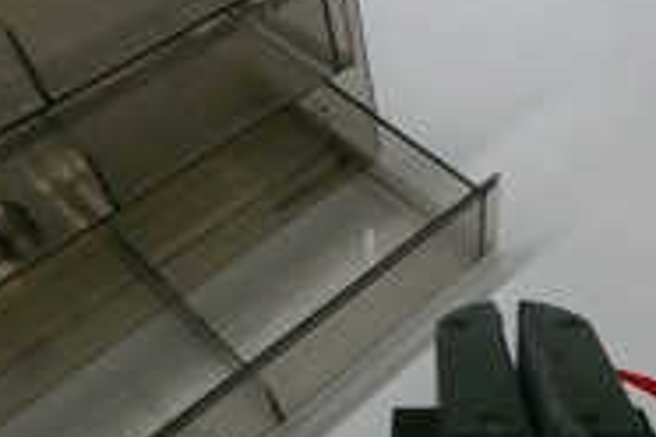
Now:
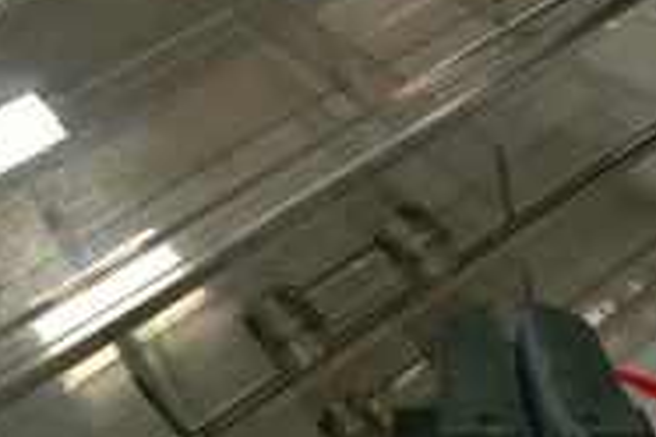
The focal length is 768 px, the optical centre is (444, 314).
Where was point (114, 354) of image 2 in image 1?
out of view
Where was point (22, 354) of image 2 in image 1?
out of view
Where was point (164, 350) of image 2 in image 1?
out of view
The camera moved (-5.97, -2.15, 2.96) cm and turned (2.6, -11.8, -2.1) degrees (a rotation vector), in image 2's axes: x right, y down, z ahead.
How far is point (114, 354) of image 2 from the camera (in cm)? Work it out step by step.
In image 1: out of view, so can't triangulate
Depth by eye ≈ 10.9 cm
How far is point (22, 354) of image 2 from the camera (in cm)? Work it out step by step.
In image 1: out of view, so can't triangulate
Depth by eye ≈ 10.3 cm
